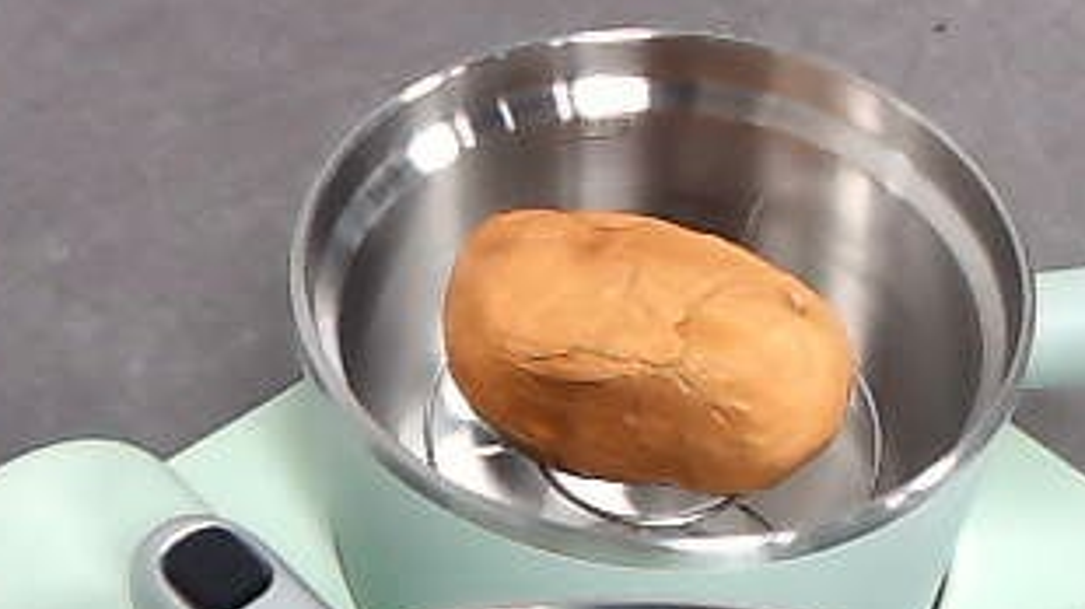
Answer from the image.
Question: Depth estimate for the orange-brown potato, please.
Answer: ~327 mm.

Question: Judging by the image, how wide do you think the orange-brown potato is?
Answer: ~56 mm.

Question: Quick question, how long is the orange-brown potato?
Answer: ~89 mm.

